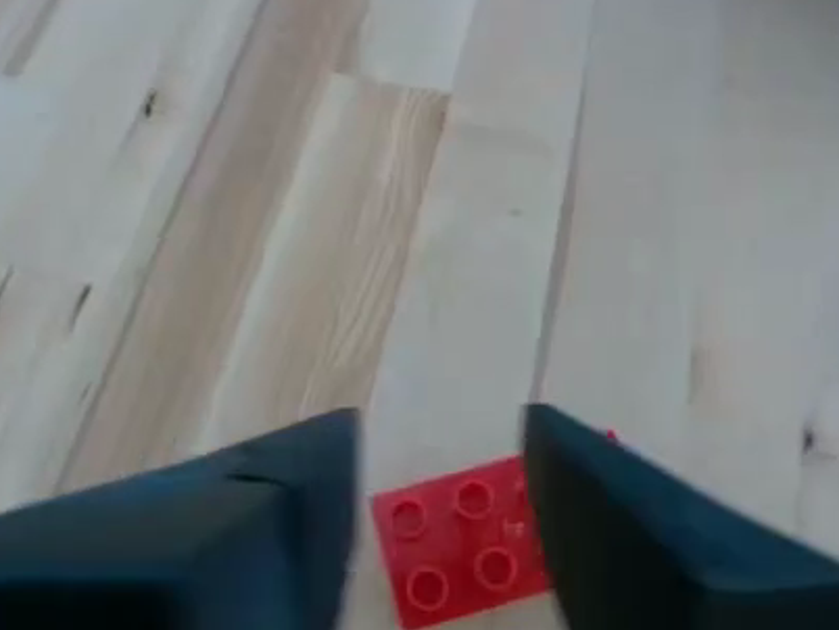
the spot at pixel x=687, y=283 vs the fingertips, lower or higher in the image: higher
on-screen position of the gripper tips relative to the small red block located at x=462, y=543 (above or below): above
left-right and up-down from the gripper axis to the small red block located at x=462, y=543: right: 0.9 cm, down: 4.7 cm
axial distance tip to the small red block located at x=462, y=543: 3.3 cm
